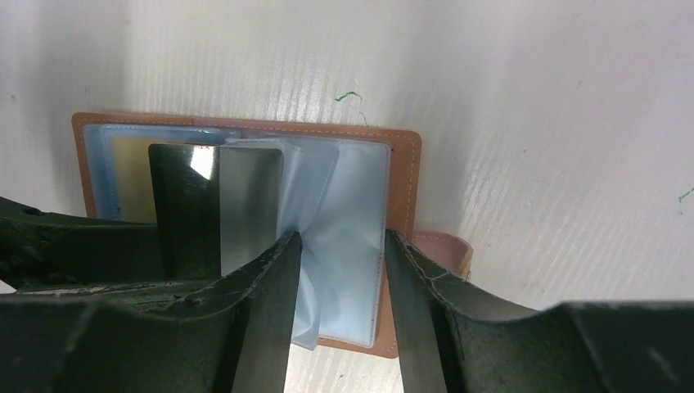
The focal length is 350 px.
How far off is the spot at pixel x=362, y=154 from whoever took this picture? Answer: 14.3 cm
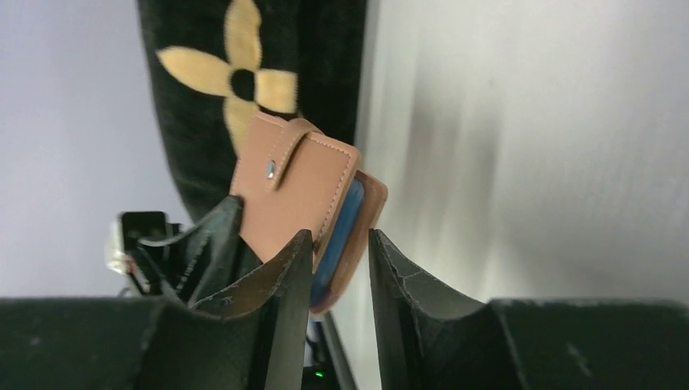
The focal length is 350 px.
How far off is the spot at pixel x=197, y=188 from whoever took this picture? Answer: 34.8 cm
